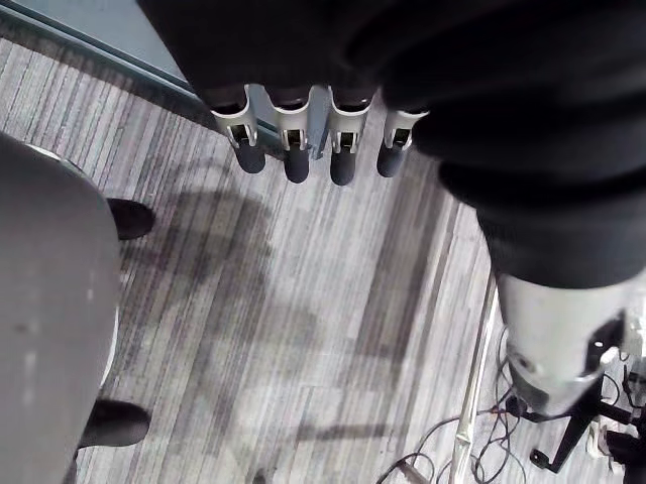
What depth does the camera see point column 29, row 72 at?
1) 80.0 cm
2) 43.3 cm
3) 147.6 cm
2)
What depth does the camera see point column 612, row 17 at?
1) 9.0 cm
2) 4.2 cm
2)
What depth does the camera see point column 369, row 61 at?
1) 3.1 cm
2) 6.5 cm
2)
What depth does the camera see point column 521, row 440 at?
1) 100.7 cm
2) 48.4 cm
1)
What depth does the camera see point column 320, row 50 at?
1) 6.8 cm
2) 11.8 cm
1)
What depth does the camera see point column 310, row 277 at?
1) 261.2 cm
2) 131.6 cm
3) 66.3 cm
3)
